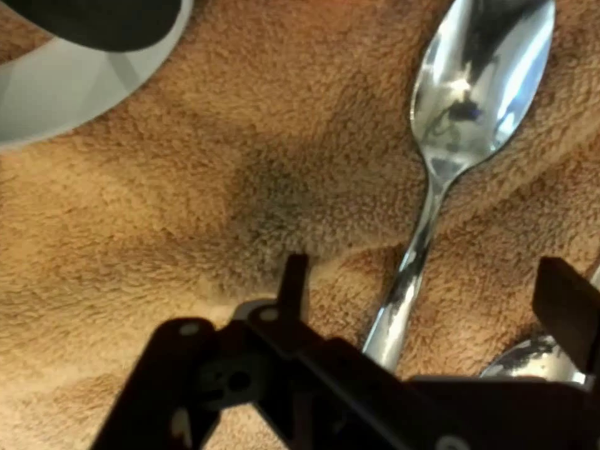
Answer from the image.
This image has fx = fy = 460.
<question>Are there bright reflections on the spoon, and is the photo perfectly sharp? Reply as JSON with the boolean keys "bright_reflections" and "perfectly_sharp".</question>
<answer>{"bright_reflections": true, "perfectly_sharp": false}</answer>
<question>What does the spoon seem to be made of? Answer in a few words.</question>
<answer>Shiny, silver-coloured metal</answer>
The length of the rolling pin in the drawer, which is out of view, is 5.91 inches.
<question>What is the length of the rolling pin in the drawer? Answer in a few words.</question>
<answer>5.91 inches</answer>
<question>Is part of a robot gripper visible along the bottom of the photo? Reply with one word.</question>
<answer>Yes</answer>
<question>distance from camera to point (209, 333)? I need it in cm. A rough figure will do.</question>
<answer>Around 11cm.</answer>
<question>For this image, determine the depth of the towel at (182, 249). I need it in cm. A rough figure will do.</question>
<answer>Around 17cm.</answer>
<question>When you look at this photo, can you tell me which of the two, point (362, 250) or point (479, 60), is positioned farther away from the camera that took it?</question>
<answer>Point (362, 250).</answer>
